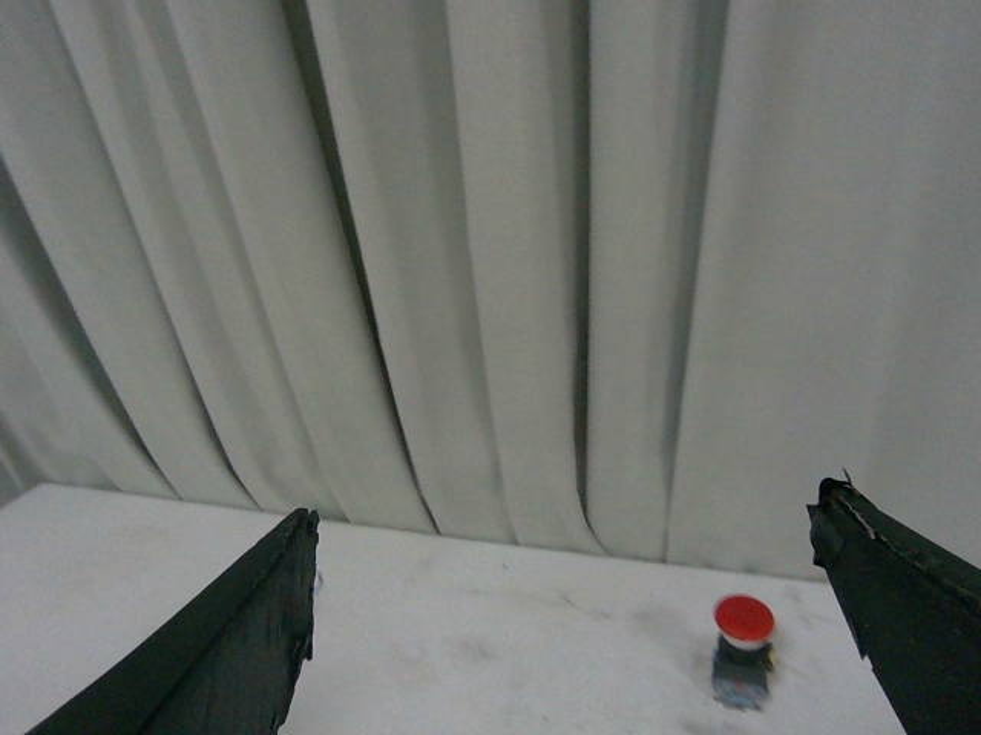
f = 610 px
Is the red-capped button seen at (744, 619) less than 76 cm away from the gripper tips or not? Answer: Yes
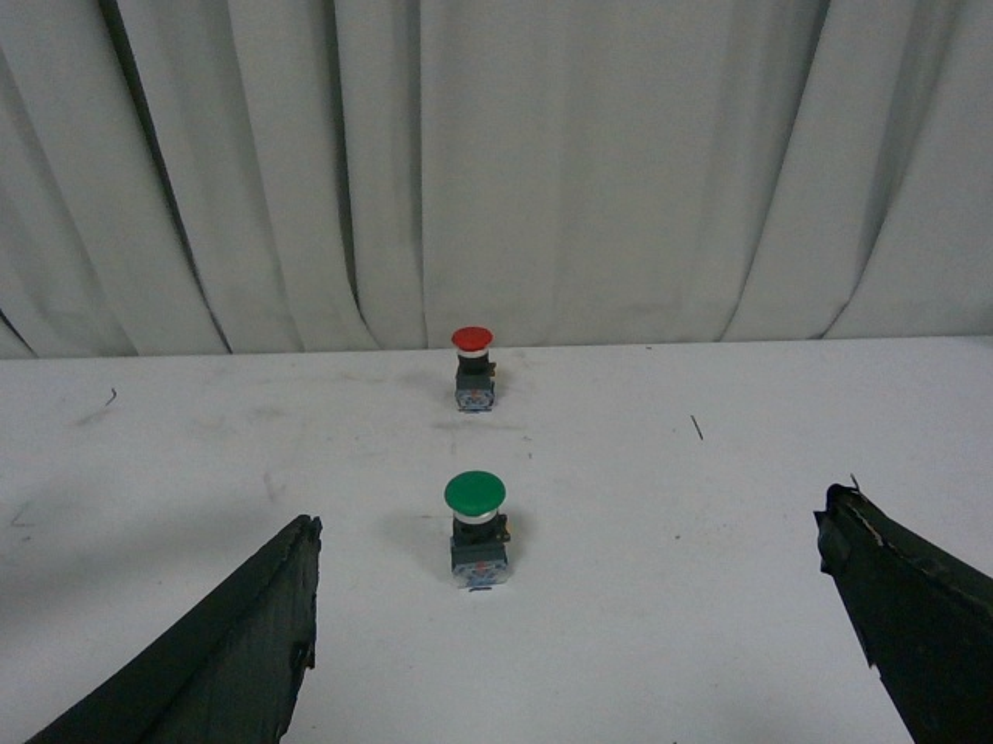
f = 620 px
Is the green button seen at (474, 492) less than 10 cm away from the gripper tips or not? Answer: No
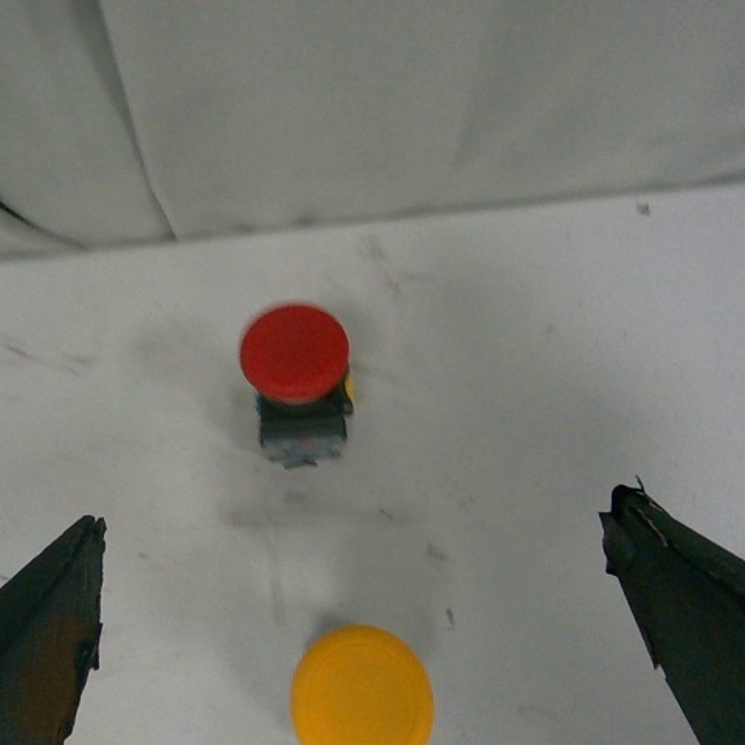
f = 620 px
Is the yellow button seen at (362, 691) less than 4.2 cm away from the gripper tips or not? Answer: No
